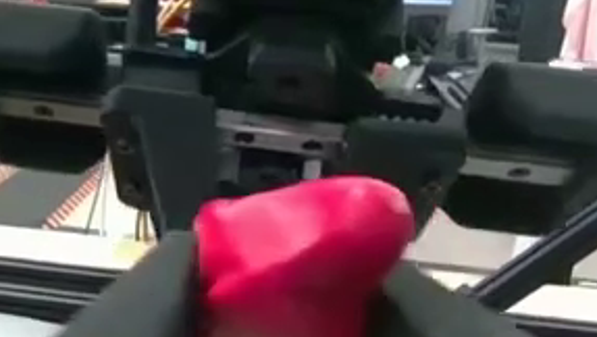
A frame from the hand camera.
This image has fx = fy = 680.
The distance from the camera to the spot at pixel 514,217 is 219 mm.
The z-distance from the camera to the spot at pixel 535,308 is 588 mm.
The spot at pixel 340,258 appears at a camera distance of 87 mm.
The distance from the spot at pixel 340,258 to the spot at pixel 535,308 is 545 mm.
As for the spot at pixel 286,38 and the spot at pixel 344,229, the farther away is the spot at pixel 286,38.
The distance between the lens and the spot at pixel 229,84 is 186 mm.
